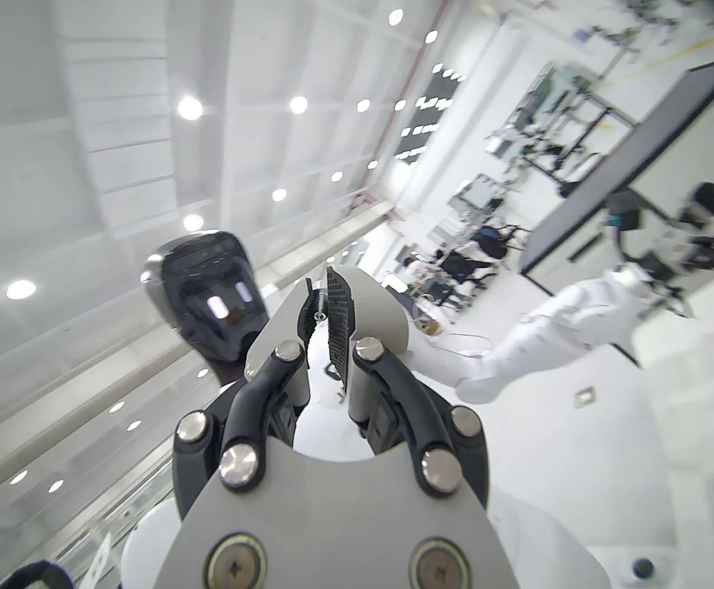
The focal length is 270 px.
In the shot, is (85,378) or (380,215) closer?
(85,378)

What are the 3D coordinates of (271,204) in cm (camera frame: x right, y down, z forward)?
(-128.3, -150.3, 485.6)

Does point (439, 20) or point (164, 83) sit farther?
point (439, 20)

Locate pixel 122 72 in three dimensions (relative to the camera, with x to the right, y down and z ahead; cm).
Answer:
(-207.3, -206.9, 237.8)

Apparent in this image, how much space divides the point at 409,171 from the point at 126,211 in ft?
17.989

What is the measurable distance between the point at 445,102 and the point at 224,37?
13.791ft

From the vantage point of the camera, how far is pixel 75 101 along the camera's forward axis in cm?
224.2

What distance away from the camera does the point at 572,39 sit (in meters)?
3.345

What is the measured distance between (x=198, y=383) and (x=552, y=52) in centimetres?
839.2

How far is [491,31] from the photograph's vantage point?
13.493ft

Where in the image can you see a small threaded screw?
(318, 305)

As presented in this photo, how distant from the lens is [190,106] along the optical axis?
9.889 ft

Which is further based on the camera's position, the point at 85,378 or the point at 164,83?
the point at 85,378

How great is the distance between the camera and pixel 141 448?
4971 mm

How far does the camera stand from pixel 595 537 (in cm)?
82.3

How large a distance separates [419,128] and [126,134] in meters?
5.343

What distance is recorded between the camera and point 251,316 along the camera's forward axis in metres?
0.454

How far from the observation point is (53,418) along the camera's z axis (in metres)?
3.188
